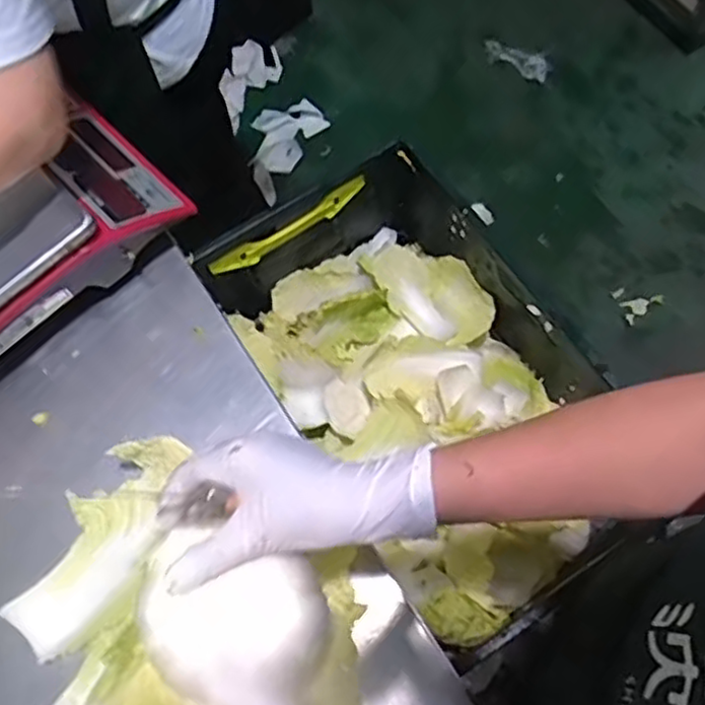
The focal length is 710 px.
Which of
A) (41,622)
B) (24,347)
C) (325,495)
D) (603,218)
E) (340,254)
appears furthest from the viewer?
(603,218)

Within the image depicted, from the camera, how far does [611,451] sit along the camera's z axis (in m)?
0.36

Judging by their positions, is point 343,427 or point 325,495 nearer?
point 325,495

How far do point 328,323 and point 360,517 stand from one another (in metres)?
0.67

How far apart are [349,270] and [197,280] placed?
42.6 cm

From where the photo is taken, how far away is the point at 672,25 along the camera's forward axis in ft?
7.01

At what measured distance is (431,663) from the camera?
21.55 inches

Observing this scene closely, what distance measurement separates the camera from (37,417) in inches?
25.50

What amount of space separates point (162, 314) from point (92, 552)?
0.725 feet

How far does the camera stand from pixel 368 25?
6.032ft

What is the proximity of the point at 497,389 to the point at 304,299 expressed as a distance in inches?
12.71

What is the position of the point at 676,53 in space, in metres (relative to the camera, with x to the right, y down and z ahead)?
(1.007, -0.931, 2.189)

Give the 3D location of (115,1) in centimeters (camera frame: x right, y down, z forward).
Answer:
(-23.1, -34.1, 69.7)

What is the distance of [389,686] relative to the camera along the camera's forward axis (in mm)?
538

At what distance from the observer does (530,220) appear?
1.67m

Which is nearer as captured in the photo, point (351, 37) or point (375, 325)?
point (375, 325)

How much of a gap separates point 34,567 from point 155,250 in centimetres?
31.3

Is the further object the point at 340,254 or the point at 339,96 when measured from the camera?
the point at 339,96

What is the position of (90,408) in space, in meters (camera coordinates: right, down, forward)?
(-0.246, 0.052, 0.668)

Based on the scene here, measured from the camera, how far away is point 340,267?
1078 millimetres

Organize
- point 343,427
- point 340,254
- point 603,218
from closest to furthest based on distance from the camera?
point 343,427, point 340,254, point 603,218

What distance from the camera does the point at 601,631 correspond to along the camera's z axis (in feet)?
1.93

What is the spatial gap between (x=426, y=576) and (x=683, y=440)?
559 mm
